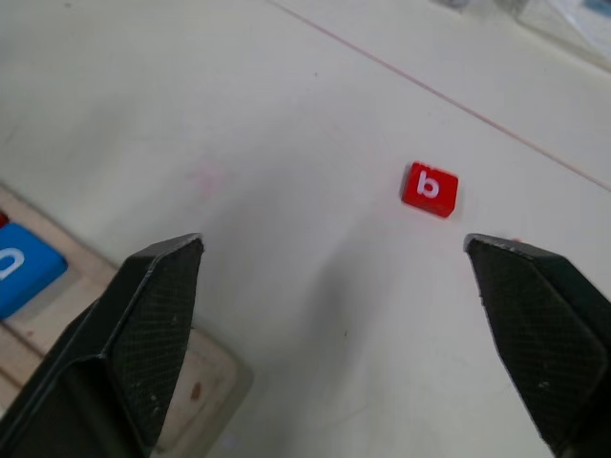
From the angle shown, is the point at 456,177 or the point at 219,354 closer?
the point at 219,354

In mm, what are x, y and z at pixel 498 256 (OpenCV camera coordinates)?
(46, 6, 86)

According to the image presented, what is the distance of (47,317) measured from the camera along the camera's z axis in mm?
163

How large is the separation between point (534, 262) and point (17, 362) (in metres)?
0.183

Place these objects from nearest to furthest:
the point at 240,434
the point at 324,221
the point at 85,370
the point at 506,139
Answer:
the point at 85,370
the point at 240,434
the point at 324,221
the point at 506,139

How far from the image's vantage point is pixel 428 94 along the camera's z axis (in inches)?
12.48

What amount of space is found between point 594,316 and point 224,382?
0.141 metres

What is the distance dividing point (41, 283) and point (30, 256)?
0.046 feet

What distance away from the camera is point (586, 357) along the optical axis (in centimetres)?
6.1

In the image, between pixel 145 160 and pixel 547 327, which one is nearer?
pixel 547 327

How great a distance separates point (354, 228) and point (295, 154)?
67 mm

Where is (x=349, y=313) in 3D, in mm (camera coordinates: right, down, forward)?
(26, 44, 196)

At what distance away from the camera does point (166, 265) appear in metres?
0.077

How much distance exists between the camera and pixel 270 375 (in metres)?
0.172

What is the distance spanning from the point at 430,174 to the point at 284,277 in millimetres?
123

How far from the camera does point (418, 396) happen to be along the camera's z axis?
178 mm

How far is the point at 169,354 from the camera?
7.7 centimetres

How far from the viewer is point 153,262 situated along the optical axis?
73mm

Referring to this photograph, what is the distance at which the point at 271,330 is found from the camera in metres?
0.183

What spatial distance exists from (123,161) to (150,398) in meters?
0.189

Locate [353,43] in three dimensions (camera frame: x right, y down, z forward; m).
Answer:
(0.048, -0.165, 0.332)

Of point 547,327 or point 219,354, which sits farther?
point 219,354

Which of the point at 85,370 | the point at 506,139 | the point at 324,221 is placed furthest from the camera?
the point at 506,139
